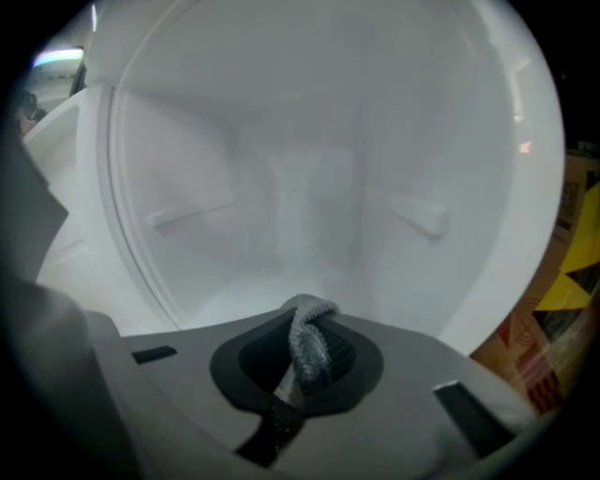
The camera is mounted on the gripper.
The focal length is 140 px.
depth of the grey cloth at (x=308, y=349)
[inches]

3.0 inches

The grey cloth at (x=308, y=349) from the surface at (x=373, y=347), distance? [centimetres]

4.5 centimetres

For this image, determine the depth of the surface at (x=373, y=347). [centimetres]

5.0 centimetres

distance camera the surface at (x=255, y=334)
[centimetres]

6.2 centimetres

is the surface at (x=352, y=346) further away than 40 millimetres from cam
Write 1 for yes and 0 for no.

1

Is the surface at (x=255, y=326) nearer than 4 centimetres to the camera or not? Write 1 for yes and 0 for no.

0

